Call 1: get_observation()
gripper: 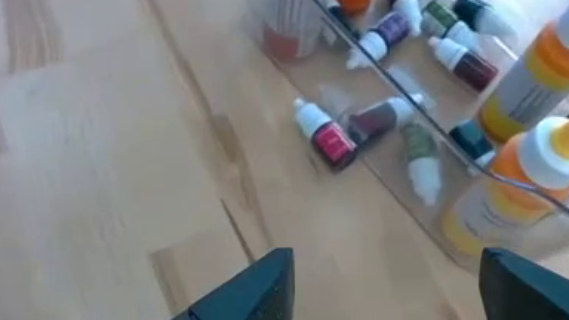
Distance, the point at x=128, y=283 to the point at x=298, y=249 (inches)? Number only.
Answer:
3.3
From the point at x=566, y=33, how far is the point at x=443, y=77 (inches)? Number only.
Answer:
4.0
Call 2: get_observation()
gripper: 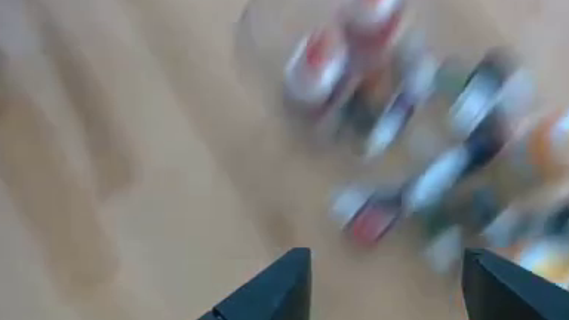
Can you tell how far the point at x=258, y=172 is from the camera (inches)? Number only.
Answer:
14.2
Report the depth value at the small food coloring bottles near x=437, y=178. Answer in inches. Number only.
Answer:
13.6
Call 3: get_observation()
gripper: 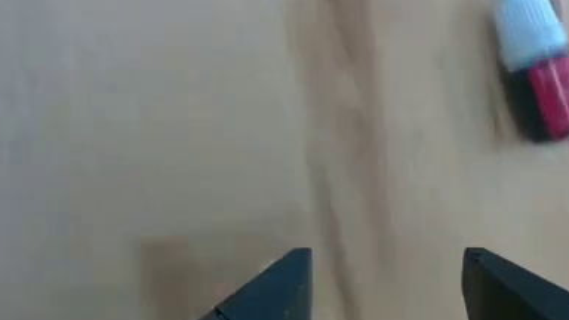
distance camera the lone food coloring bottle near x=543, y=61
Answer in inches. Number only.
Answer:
4.8
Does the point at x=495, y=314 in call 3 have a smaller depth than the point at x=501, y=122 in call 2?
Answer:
Yes
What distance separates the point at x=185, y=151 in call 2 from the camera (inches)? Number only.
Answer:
14.5
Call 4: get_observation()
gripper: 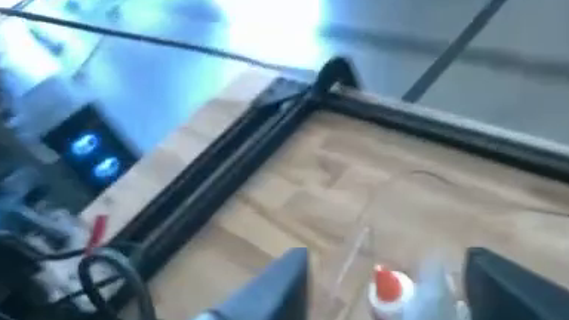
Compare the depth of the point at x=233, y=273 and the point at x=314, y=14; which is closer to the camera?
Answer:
point at x=233, y=273
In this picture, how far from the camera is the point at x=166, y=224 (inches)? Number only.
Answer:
21.4
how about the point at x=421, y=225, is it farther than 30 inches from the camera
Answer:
No
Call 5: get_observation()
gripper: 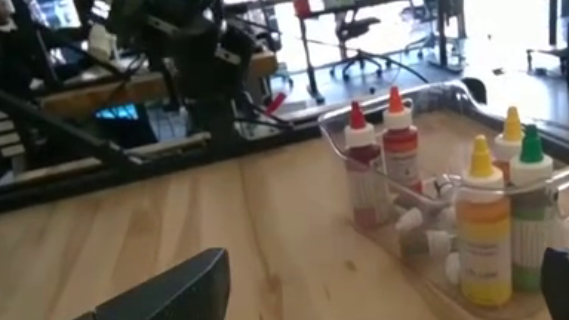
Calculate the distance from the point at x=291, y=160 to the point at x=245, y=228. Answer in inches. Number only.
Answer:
7.7
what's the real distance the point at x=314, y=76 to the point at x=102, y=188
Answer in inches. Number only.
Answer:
171.1
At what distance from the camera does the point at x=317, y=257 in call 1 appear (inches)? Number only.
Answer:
10.0
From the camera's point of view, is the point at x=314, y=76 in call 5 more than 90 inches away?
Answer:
Yes
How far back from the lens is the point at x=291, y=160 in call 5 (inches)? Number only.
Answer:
27.3
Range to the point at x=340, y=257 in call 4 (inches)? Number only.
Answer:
16.9
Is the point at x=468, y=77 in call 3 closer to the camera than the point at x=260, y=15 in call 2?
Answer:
Yes
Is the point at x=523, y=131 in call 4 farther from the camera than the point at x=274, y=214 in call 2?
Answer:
Yes
